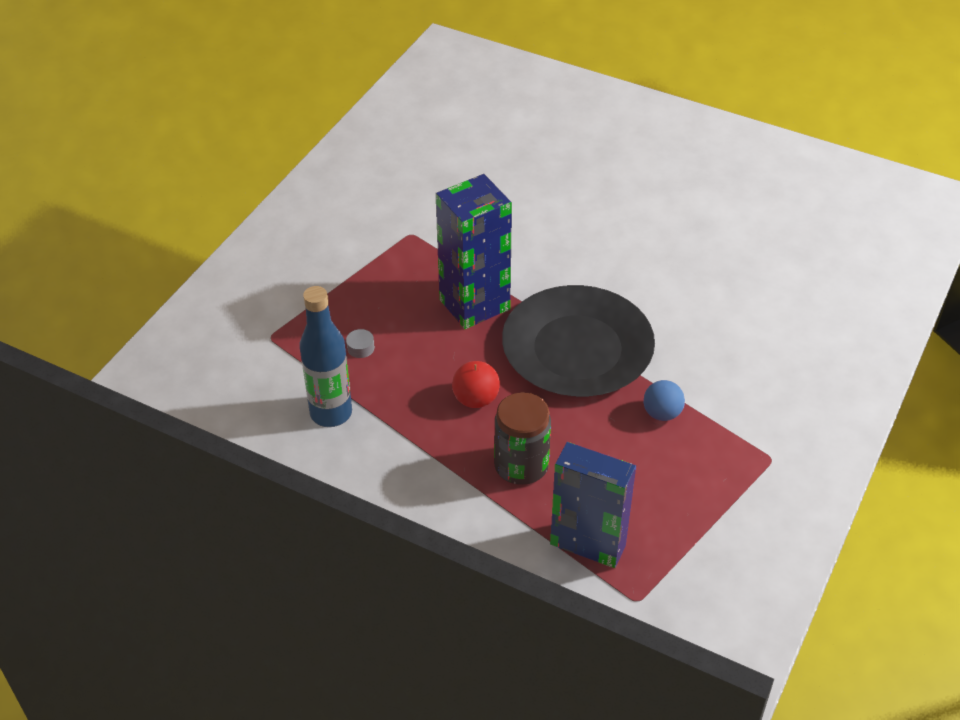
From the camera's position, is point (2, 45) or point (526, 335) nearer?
point (526, 335)

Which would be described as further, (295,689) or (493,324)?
(493,324)

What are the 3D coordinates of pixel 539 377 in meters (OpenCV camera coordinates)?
(0.084, 0.025, 1.909)

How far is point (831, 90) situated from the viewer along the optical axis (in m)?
3.603

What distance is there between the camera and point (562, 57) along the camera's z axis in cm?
371.0

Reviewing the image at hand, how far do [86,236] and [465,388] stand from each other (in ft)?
5.559

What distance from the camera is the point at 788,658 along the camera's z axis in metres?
1.625

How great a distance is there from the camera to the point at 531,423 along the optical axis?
1724mm

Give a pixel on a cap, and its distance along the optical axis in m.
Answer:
[360,343], 1.949 m

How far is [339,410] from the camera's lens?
6.076 feet

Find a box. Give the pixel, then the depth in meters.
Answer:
(591,504), 1.635 meters

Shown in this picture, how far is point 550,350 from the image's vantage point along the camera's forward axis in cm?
195.8

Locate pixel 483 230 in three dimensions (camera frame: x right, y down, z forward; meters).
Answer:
(0.005, -0.180, 1.869)

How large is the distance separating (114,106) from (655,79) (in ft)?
4.749

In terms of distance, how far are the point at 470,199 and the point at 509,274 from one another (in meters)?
0.149

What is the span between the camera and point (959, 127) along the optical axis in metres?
3.494

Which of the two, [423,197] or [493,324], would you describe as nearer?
[493,324]

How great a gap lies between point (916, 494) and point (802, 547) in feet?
3.526

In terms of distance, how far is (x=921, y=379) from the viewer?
291.0 cm
